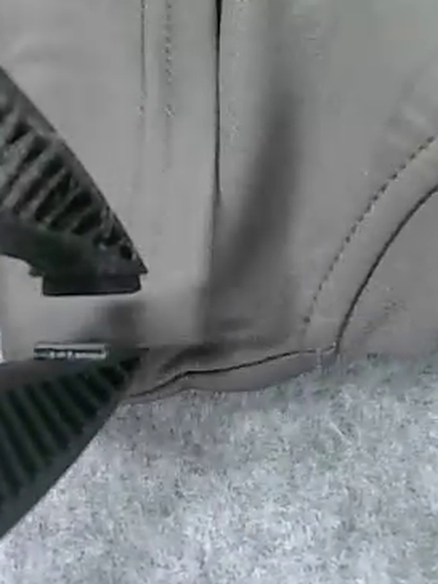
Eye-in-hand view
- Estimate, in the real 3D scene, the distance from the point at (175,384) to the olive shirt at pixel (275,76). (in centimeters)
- My estimate is 7.0 cm.
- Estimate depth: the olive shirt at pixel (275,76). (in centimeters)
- Maybe 15.5 cm.
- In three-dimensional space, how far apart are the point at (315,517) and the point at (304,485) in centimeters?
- 0.7 cm
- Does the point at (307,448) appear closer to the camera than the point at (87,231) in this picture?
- No.
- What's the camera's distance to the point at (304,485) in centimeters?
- Around 15.7 cm.
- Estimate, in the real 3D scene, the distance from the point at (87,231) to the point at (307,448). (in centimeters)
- Close to 7.2 cm.
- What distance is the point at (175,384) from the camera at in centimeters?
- The depth is 16.6 cm.
